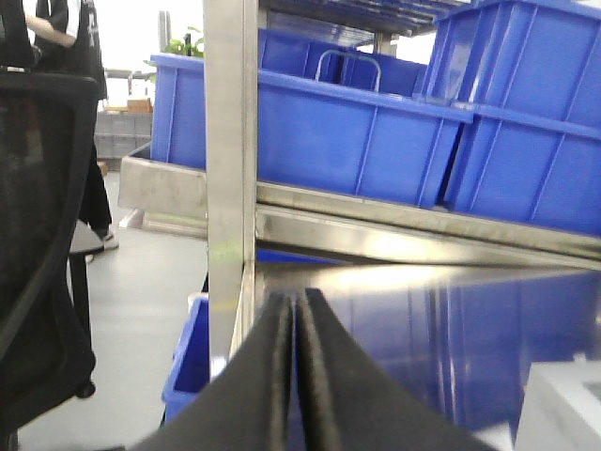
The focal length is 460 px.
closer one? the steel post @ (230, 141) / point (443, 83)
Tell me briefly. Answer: Should be the steel post @ (230, 141).
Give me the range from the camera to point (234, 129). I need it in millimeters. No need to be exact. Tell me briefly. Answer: Roughly 587 mm from the viewpoint.
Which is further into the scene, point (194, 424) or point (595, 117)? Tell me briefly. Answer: Looks like point (595, 117).
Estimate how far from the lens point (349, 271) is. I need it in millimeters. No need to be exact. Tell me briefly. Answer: I'd estimate 612 mm.
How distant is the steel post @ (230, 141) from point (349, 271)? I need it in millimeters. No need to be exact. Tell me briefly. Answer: roughly 230 mm
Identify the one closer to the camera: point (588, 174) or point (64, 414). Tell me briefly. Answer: Point (588, 174) is closest.
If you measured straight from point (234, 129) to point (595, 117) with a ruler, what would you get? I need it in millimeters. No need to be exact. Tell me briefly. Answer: Just about 538 mm.
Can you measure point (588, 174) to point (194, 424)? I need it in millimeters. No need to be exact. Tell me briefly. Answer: My estimate is 809 mm.
